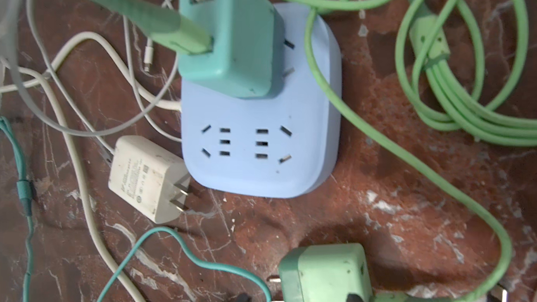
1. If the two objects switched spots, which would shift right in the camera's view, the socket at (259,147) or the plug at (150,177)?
The plug.
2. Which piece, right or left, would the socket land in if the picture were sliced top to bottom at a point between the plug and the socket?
Right.
